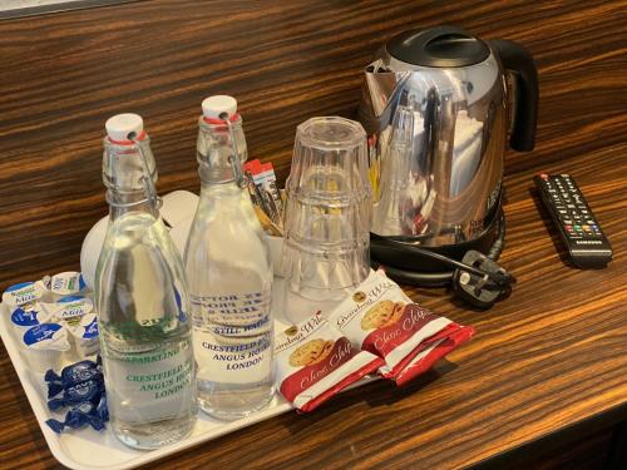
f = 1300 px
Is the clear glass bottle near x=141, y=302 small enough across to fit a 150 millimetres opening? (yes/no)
Yes
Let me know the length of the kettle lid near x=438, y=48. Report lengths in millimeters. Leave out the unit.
87
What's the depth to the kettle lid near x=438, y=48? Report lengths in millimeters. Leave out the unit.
1096
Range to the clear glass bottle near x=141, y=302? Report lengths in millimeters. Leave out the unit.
924
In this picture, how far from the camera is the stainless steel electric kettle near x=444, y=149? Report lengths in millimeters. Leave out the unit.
1092
